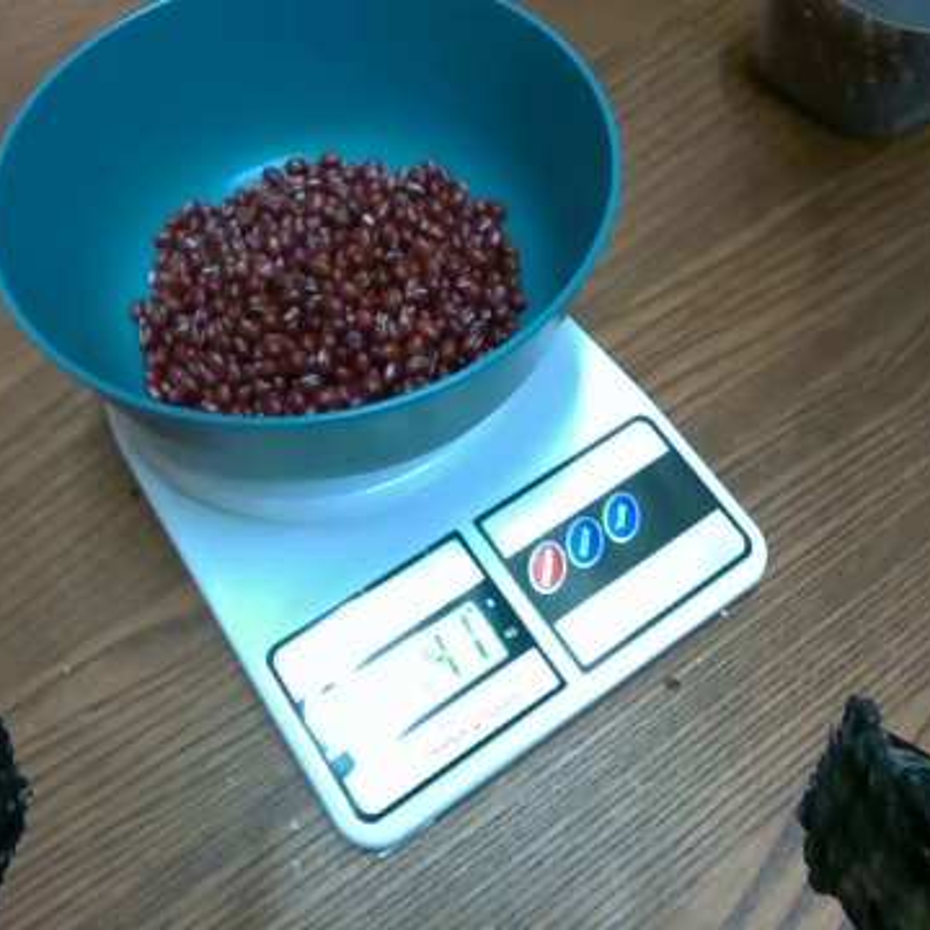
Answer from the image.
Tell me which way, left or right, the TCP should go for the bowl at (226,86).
Relative to the gripper, the bowl at (226,86) is on the left.
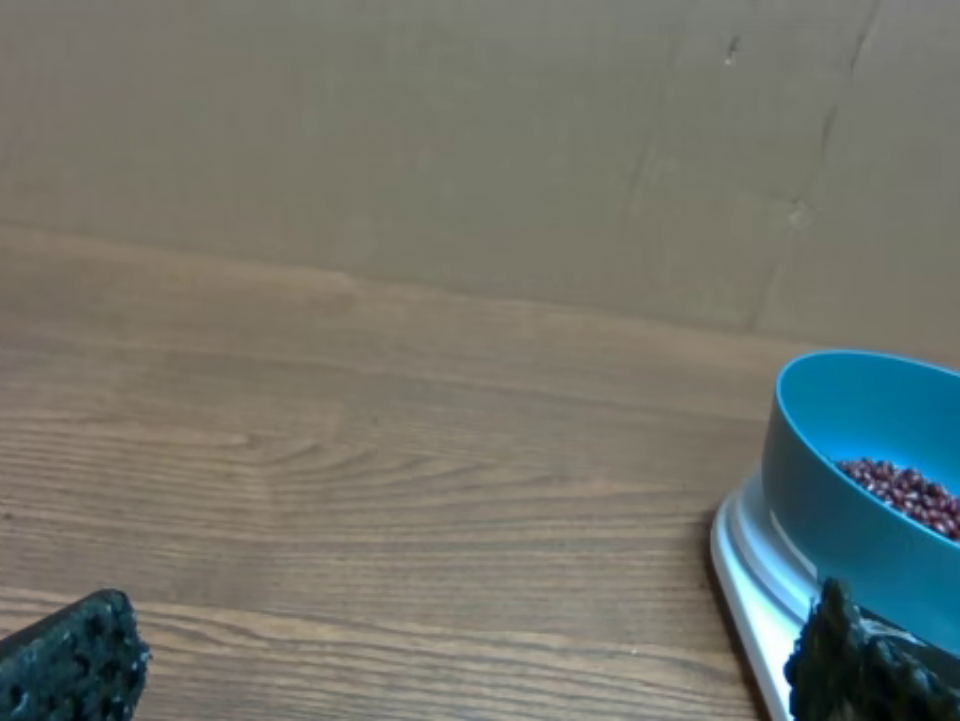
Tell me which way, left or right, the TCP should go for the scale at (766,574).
Relative to the gripper, the scale at (766,574) is on the right.
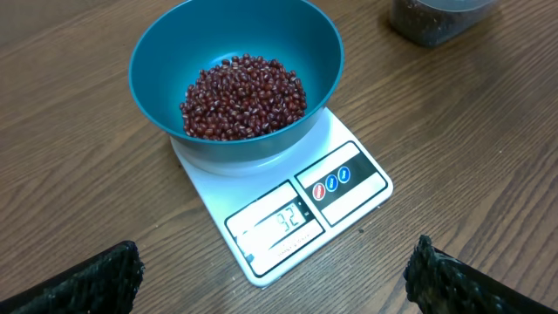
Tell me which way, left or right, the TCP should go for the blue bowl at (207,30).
Relative to the gripper, the blue bowl at (207,30) is on the left.
